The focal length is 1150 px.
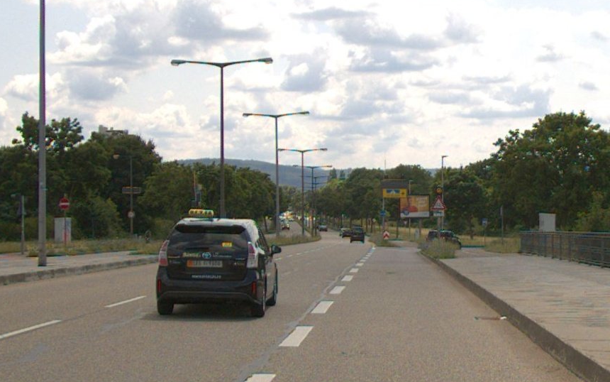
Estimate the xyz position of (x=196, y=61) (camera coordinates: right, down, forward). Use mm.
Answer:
(-5963, -6826, 64487)

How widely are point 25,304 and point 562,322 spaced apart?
372 inches

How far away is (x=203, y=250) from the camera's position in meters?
17.7

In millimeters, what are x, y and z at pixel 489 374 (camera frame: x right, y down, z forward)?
(1854, 1759, 11405)

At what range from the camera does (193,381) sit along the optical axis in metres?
10.8

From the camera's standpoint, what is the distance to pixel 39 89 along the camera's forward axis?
31.2m

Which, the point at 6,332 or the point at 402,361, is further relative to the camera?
the point at 6,332

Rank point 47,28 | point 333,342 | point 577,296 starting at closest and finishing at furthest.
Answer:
1. point 333,342
2. point 577,296
3. point 47,28

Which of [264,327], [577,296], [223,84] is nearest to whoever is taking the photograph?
[264,327]

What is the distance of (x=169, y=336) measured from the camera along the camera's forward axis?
48.7 ft

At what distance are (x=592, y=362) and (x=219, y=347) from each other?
4.54 m

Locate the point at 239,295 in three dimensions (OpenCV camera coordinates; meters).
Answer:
(-1.00, 1.53, 17.72)

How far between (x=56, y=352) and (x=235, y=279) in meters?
5.02

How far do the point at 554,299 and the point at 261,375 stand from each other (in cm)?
933

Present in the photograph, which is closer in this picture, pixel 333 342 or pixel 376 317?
pixel 333 342

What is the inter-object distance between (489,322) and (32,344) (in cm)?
710

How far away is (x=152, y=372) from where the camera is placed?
37.4 ft

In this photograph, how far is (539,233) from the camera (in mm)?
49908

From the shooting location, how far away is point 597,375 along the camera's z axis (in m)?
11.1

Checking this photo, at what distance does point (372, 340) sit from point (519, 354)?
2.22m

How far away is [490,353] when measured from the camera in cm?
1335

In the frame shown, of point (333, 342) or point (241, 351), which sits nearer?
point (241, 351)

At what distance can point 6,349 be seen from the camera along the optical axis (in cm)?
1316
